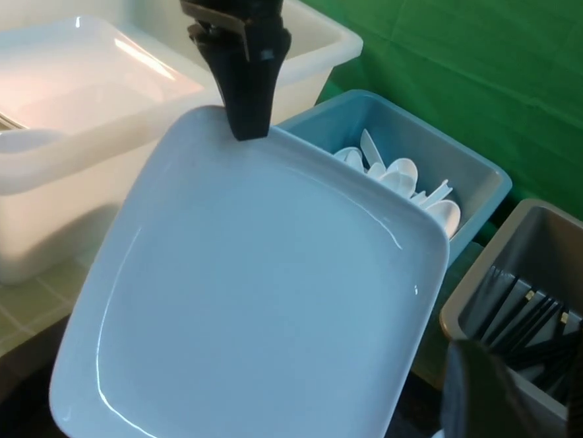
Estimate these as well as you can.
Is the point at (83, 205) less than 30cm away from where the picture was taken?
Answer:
No.
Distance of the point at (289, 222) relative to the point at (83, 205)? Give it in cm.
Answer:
22.1cm.
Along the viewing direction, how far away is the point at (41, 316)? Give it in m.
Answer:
0.504m.
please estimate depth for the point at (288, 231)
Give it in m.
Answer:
0.377m.
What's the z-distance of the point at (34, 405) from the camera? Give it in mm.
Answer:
437mm.
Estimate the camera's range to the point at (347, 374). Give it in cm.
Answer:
37.0cm.
